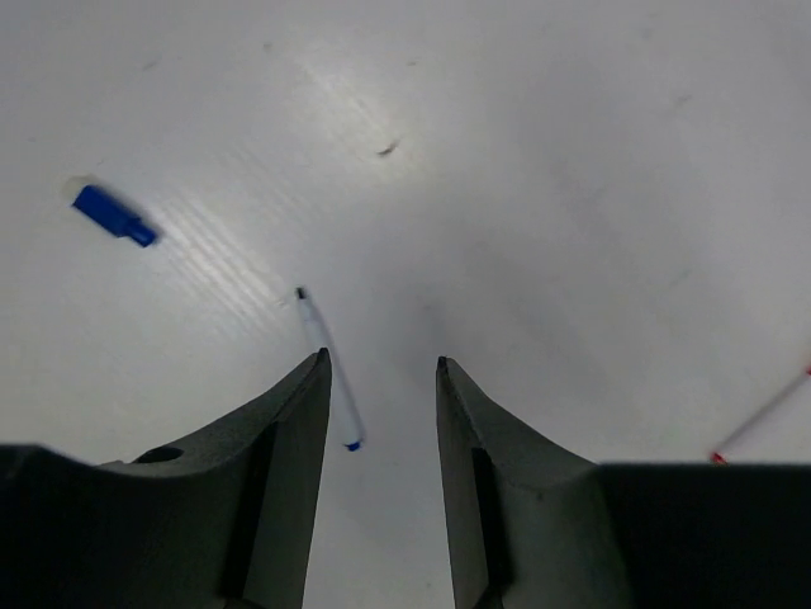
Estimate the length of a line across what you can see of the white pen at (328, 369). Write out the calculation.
Actual size ≈ 9.1 cm
Edges: (299, 286), (357, 448)
Apparent size = sqrt((357 - 299)^2 + (448 - 286)^2) = 172 px
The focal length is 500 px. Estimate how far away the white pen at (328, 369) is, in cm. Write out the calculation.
Depth = focal length * actual size / apparent size = 500 * 9.1 / 172 = 26.5 cm
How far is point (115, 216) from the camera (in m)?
0.222
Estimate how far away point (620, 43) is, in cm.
23.4
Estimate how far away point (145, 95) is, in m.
0.223
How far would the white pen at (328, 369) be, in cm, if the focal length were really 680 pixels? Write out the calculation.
Depth = focal length * actual size / apparent size = 680 * 9.1 / 172 = 36.0 cm
